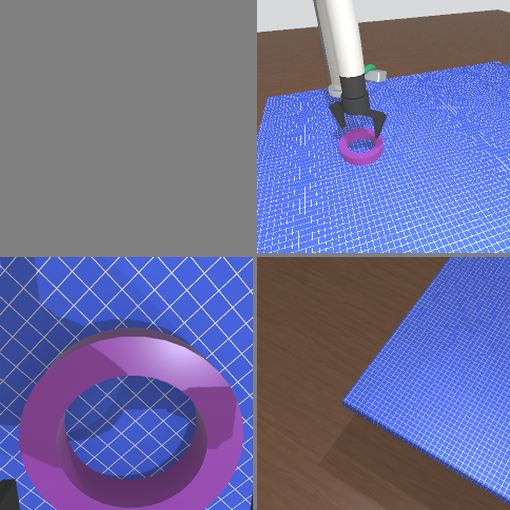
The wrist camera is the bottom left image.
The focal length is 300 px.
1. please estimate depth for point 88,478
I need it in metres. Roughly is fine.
It's 0.17 metres away.
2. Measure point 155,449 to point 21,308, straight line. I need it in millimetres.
Estimated: 107 millimetres.
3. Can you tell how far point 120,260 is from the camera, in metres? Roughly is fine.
The depth is 0.14 metres.
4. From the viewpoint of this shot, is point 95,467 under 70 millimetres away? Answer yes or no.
No
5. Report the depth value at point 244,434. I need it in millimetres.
The camera is 178 millimetres from point 244,434.
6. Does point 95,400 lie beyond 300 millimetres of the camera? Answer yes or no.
No
